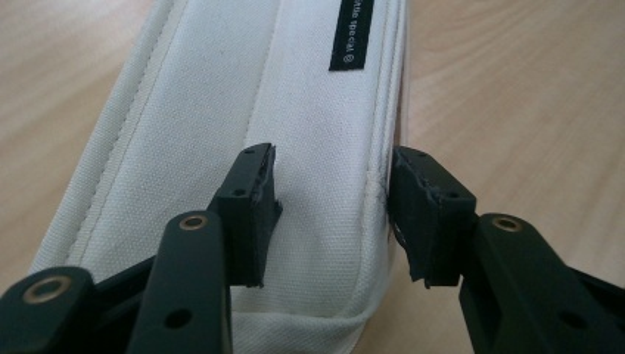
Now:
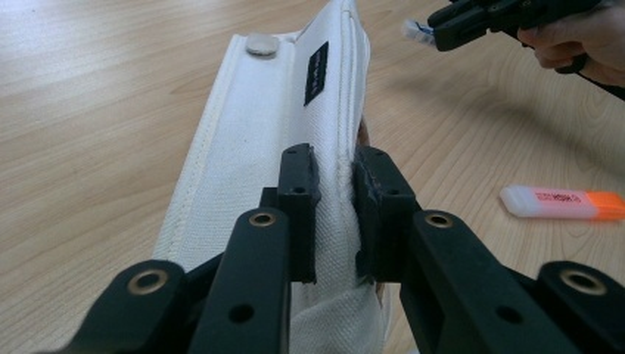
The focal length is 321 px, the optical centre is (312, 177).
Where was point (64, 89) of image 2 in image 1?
[58, 124]
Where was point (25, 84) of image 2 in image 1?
[6, 125]
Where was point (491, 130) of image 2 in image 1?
out of view
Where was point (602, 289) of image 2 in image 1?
on the gripper
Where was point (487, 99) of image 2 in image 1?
out of view
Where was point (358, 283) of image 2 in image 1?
moved
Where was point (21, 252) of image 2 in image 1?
out of view
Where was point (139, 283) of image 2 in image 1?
on the gripper
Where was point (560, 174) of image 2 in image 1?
out of view
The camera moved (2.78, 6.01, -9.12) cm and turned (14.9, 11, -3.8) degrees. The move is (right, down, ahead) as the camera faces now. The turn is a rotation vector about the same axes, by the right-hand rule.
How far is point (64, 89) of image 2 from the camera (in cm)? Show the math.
Match in image 1: (58, 124)
Lens distortion: small
Without the rotation = (58, 124) rotated by (-14.9, -11, 3.8) degrees = (-53, 184)
Parallax in x = -53 − 64 = -117 px
Pixels from centre = -53 − 312 = -365 px
Depth = (focal length × move right − pixels from centre × move ahead) ÷ parallax = (321 × 2.78 − (-365) × (-9.12)) ÷ (-117) = (892.38 − 3328.8) ÷ (-117) = -2436.42 ÷ (-117) = 20.8 cm
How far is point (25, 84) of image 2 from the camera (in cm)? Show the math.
Match in image 1: (6, 125)
Lens distortion: small
Without the rotation = (6, 125) rotated by (-14.9, -11, 3.8) degrees = (-129, 180)
Parallax in x = -129 − 25 = -154 px
Pixels from centre = -129 − 312 = -441 px
Depth = (focal length × move right − pixels from centre × move ahead) ÷ parallax = (321 × 2.78 − (-441) × (-9.12)) ÷ (-154) = (892.38 − 4021.92) ÷ (-154) = -3129.54 ÷ (-154) = 20.3 cm
